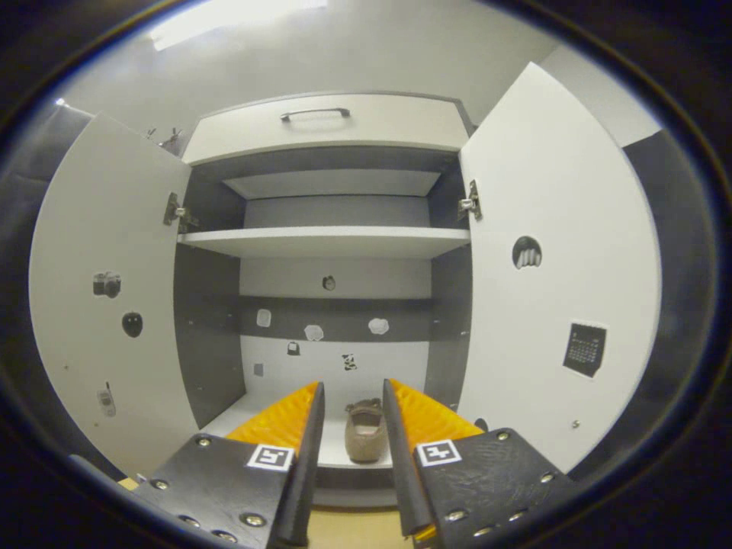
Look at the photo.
depth of the surface at x=293, y=208 ... 608mm
the surface at x=465, y=193 camera depth ... 357mm
est. distance the surface at x=520, y=379 to the surface at x=260, y=305 ... 608mm
viewer distance to the surface at x=341, y=445 ... 390mm
3D distance between the surface at x=336, y=298 and the surface at x=293, y=208 ... 295mm
distance from the surface at x=341, y=445 to the surface at x=221, y=246 ... 522mm
nearer of the surface at x=336, y=298 and the surface at x=221, y=246 ... The surface at x=221, y=246
the surface at x=520, y=379-the surface at x=260, y=305 closer to camera ... The surface at x=520, y=379
